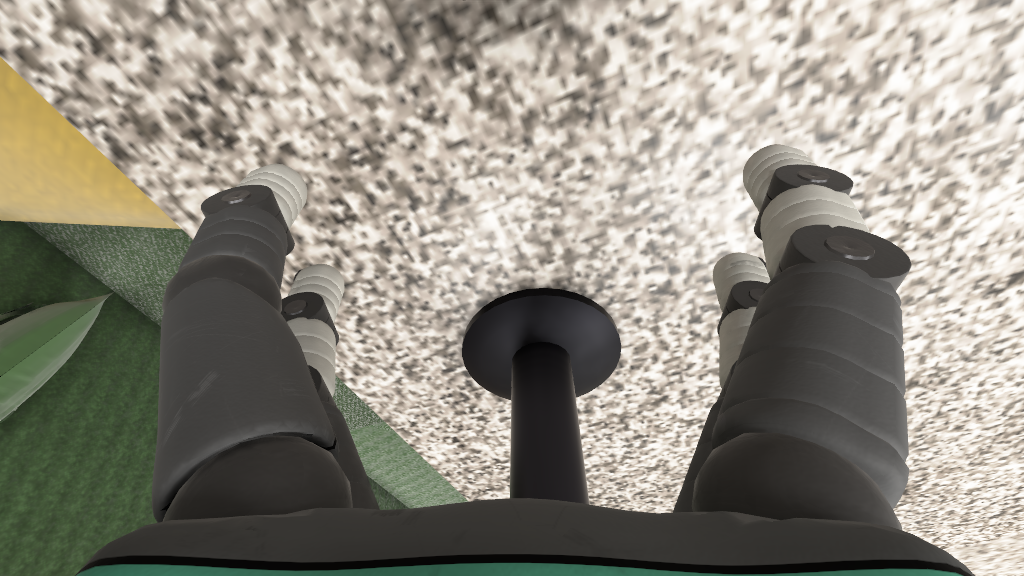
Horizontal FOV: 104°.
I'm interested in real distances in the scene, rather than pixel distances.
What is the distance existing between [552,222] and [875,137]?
173 millimetres

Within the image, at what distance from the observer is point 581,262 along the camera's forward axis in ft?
0.865

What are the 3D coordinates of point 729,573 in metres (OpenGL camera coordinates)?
(0.017, -0.022, -0.031)

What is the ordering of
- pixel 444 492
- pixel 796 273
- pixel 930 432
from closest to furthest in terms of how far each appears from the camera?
pixel 796 273 → pixel 930 432 → pixel 444 492

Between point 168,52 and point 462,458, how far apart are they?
382mm

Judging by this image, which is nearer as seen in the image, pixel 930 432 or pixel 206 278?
pixel 206 278

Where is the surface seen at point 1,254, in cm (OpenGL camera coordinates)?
(-76.4, 5.0, -60.9)

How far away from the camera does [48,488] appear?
22.93 inches

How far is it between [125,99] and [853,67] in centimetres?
35.6

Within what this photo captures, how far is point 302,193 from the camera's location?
12.2 centimetres

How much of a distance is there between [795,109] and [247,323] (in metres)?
0.250

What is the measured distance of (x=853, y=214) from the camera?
82mm

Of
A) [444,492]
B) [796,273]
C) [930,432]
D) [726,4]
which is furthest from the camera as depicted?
[444,492]

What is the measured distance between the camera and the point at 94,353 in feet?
2.221

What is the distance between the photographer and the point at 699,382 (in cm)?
33.8

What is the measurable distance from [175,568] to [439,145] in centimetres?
21.1

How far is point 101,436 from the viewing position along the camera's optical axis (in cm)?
65.4

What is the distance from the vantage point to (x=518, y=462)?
22.9cm

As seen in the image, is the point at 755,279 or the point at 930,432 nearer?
the point at 755,279

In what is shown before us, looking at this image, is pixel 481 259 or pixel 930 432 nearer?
pixel 481 259

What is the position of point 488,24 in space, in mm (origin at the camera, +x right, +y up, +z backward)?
(-11, 119, -183)

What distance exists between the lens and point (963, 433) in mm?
379

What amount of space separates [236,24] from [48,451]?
774mm
